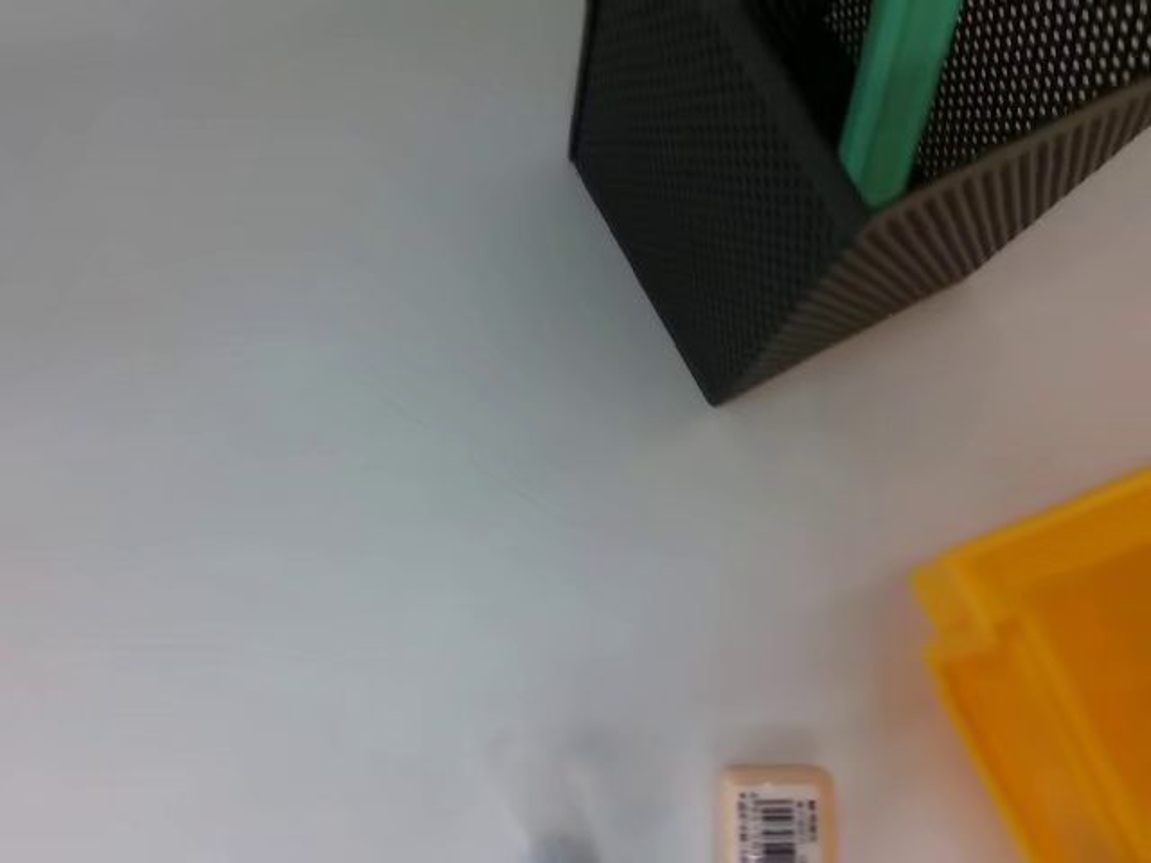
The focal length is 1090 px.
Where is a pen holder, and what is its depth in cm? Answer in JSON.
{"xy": [720, 200], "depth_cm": 18.7}
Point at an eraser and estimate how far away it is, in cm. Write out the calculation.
Location: (776, 813)
Edge pixels: (716, 813), (835, 813)
Size in the image = 835 - 716 = 119 px
Actual size: about 2.5 cm
Distance = focal length * actual size / size in the image = 1090 * 2.5 / 119 = 22.9 cm
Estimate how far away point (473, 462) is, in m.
0.241
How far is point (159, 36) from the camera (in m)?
0.258
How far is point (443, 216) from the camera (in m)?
0.253
